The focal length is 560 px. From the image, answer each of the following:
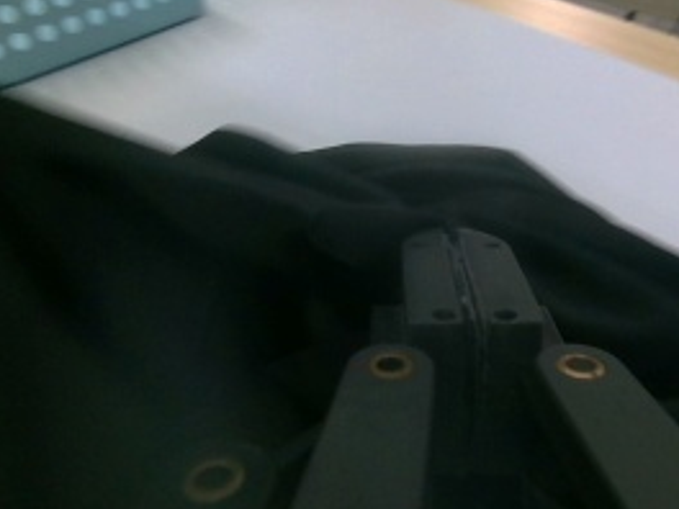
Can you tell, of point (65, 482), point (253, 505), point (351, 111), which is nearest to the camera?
point (253, 505)

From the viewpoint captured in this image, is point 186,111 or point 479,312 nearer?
point 479,312

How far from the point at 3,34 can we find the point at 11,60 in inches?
0.57

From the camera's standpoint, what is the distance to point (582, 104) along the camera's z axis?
11.71 inches

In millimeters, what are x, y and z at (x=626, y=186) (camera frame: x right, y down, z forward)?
(135, -32, 249)

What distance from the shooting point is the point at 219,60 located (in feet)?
1.152

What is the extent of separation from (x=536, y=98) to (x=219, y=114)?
0.175 m

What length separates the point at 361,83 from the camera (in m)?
0.324

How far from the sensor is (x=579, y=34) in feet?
1.286

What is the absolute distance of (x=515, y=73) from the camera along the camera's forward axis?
0.322 meters

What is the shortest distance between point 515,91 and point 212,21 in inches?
8.40

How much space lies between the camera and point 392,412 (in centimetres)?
6.2

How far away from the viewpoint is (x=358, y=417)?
0.062 m

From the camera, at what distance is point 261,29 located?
0.377 metres

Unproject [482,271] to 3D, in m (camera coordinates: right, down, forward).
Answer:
(0.025, 0.003, 0.096)

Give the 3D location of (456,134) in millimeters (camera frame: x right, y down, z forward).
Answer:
(61, -62, 285)

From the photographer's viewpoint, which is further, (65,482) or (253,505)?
(65,482)

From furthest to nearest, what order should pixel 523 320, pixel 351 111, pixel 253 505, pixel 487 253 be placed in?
pixel 351 111 → pixel 487 253 → pixel 523 320 → pixel 253 505

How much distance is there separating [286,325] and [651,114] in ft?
0.772

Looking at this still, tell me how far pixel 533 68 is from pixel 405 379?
1.010ft

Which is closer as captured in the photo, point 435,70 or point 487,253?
point 487,253

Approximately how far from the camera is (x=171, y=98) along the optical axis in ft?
1.060

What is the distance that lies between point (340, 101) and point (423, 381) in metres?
0.266
